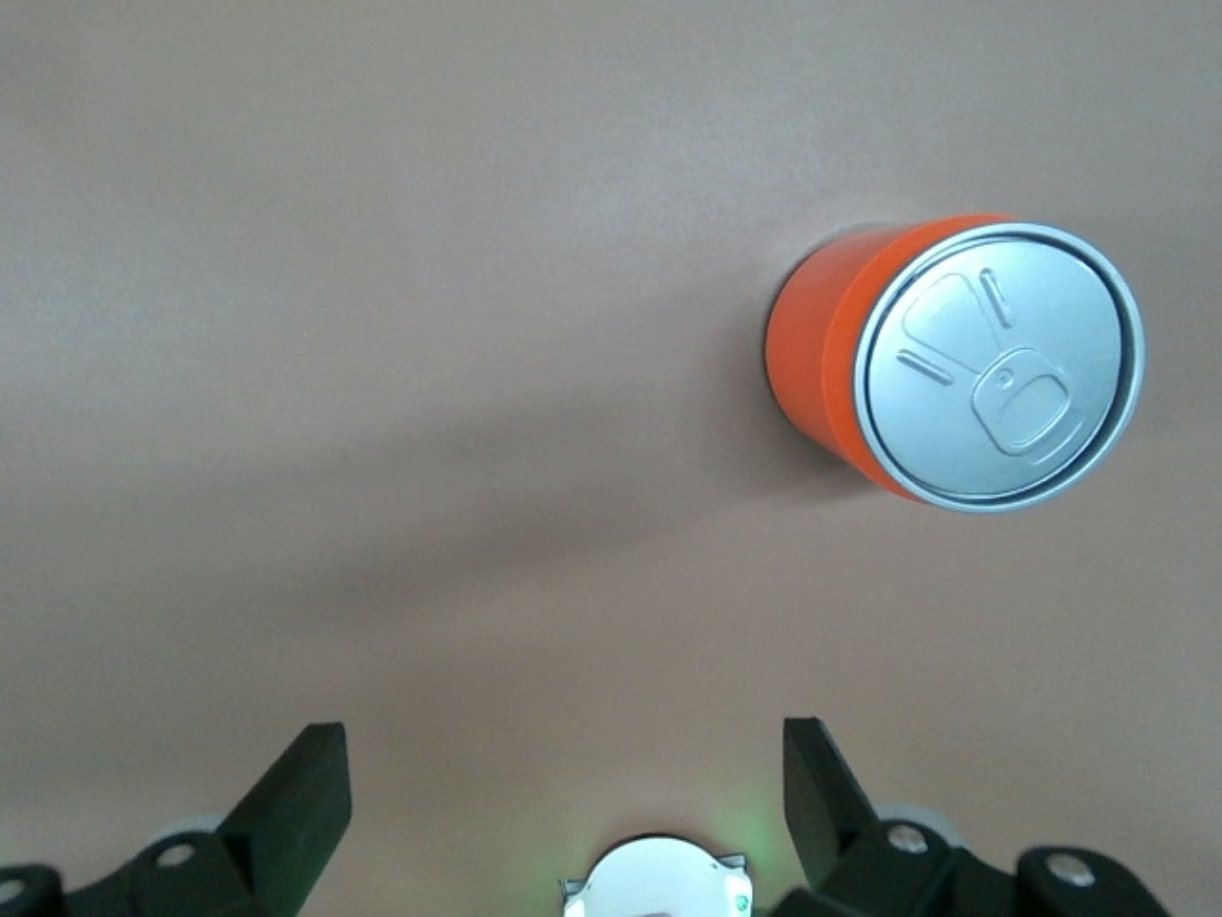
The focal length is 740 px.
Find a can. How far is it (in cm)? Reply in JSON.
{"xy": [961, 354], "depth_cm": 41.2}
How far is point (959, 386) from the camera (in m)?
0.416
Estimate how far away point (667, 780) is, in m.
0.710
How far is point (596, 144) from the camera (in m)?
0.573
